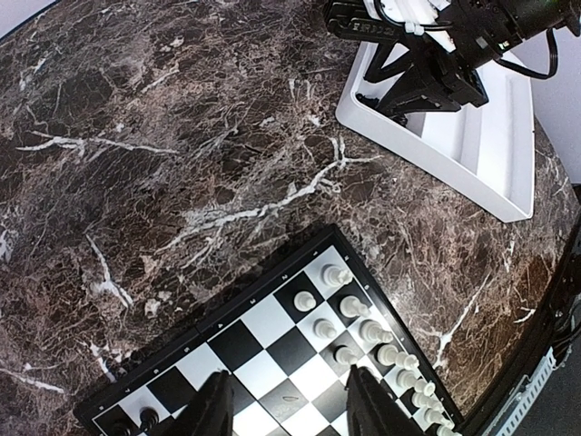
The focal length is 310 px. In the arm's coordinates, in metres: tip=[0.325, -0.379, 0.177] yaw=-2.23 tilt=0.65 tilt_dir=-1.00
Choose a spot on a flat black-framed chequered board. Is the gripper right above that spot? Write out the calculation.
Flat black-framed chequered board: pixel (271, 320)
Spot straight below the gripper: (242, 324)
Offset right in the picture: about 0.023 m
Offset up in the picture: about 0.004 m
Picture right, in the arm's axes = (cos(yaw), sin(yaw)) = (cos(-2.23), sin(-2.23)) = (-0.612, -0.790)
Picture up, in the arm's axes = (-sin(yaw), cos(yaw)) = (0.790, -0.612)
Move = offset right * picture right + offset up * picture up = 0.023 * (-0.612, -0.790) + 0.004 * (0.790, -0.612) = (-0.011, -0.021) m
Target = tip + move = (0.325, -0.379) + (-0.011, -0.021) = (0.314, -0.400) m
Distance to move = sqrt((-0.011)^2 + (-0.021)^2) = 0.024 m
Lined up (within 0.02 m)? 0.024 >= 0.02, so no
